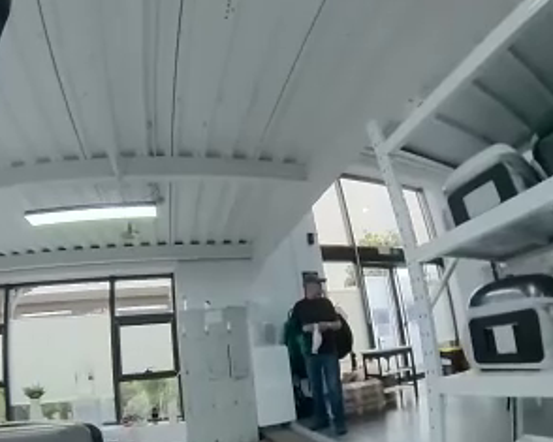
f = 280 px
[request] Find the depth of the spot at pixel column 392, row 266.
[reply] 4.604 m
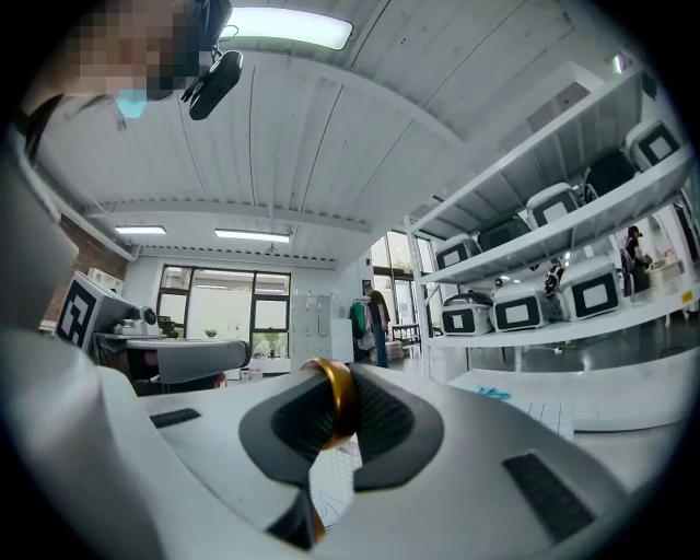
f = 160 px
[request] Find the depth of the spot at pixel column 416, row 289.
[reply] 1.141 m
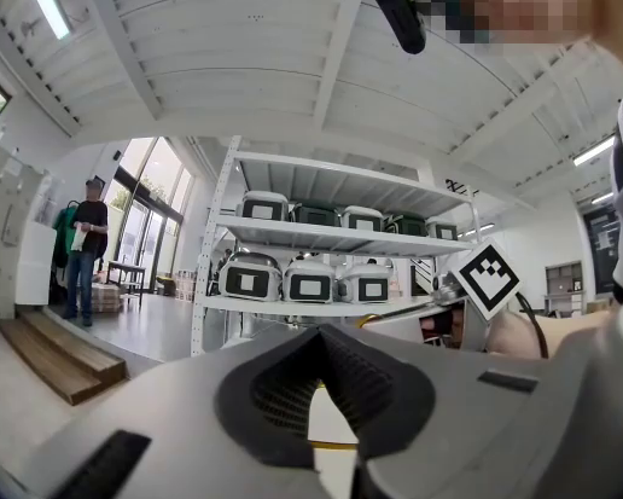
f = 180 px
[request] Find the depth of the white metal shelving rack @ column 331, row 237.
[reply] 1.106 m
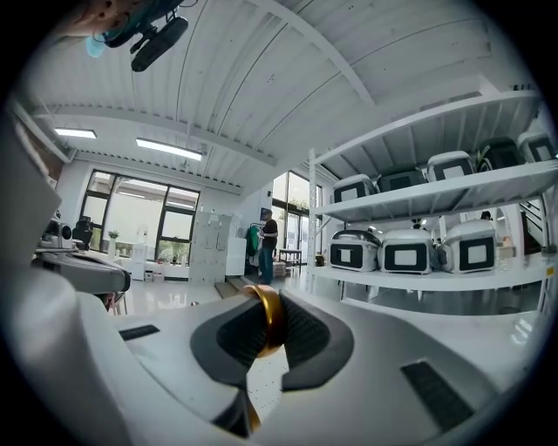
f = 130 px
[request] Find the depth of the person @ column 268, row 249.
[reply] 2.743 m
